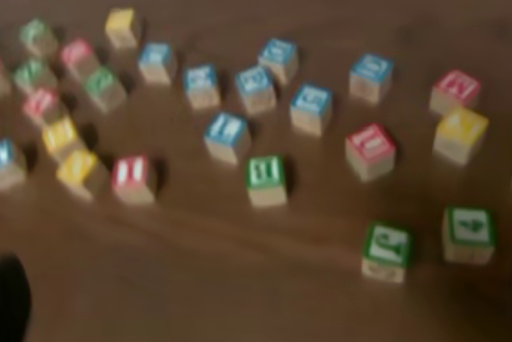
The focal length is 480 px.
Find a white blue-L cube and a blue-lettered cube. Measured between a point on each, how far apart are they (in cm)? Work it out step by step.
White blue-L cube: pixel (280, 52), depth ≈ 48.1 cm
Blue-lettered cube: pixel (372, 73), depth ≈ 44.3 cm
Offset in the image plane ≈ 8.6 cm
Depth offset = 48.1 - 44.3 = 3.8 cm
Distance = sqrt(offset in the image plane^2 + depth offset^2) = sqrt(8.6^2 + 3.8^2) = 9.4 cm
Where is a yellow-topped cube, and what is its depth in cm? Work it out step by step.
Location: (460, 131)
Edge pixels: (448, 157), (470, 112)
Span in the image = sqrt((470 - 448)^2 + (157 - 112)^2) = 50 px
True span ≈ 4.2 cm
Depth = focal length * true span / span in the image = 480 * 4.2 / 50 = 40.3 cm
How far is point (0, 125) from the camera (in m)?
0.53
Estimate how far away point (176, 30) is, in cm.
57.9
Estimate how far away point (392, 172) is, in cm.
41.3
